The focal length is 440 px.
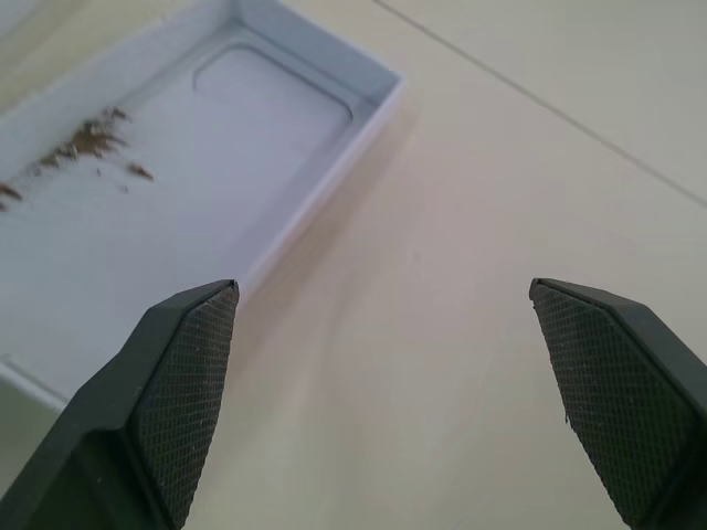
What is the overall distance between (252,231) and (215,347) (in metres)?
0.11

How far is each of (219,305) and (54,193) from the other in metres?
0.13

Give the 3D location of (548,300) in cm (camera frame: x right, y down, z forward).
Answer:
(4.4, 0.8, 9.5)

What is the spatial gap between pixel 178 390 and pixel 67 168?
15.6 centimetres

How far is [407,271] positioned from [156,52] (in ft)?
0.51

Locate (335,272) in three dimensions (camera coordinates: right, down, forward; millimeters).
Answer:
(-6, 3, 191)

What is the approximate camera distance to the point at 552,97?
29.4cm

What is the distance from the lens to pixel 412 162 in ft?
0.76

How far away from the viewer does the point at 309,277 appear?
0.19 metres

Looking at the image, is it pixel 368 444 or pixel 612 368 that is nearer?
pixel 612 368

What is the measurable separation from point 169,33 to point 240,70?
39 mm

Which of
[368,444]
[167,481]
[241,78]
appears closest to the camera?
[167,481]

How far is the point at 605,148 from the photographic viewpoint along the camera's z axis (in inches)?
11.11

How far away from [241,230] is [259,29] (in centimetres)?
12.2

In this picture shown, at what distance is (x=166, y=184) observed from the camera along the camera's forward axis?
18.9 cm

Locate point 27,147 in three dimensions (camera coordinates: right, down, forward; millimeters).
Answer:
(-128, -47, 171)

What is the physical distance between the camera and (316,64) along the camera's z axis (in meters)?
0.23

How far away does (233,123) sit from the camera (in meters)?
0.21

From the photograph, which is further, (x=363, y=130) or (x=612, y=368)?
(x=363, y=130)

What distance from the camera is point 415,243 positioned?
0.21 m

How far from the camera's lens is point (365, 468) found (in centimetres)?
15.5

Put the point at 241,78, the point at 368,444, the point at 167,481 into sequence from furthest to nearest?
the point at 241,78 → the point at 368,444 → the point at 167,481

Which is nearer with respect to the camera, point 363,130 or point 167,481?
point 167,481
